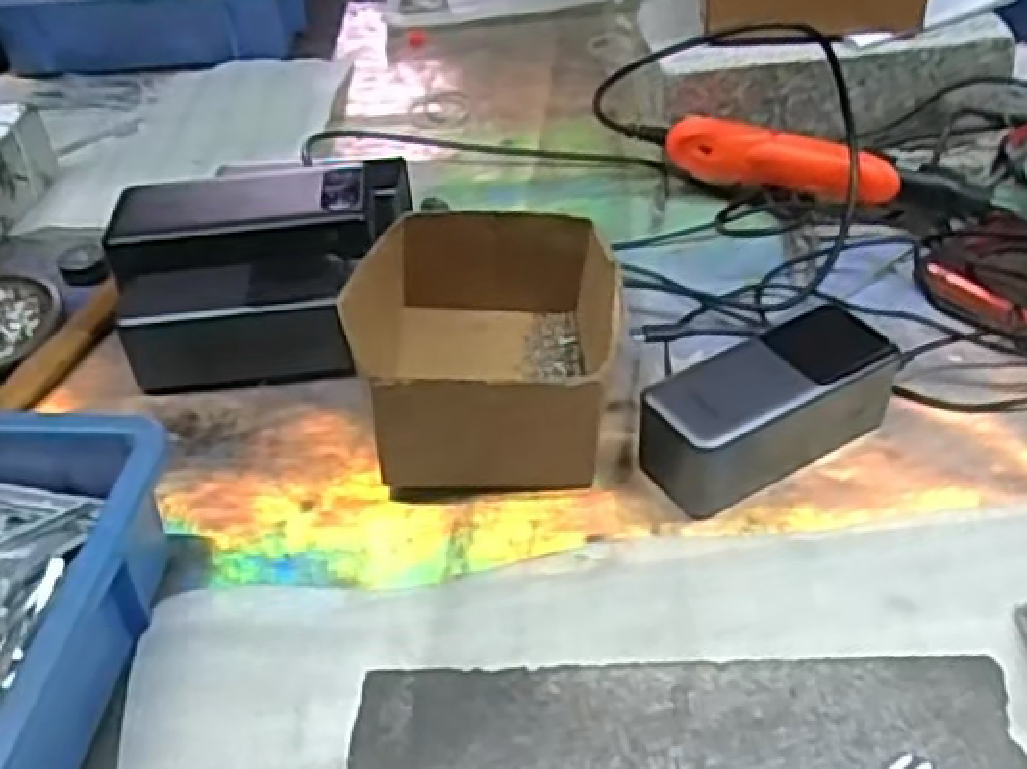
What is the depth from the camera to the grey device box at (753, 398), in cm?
54.0
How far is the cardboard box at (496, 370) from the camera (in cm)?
56.4
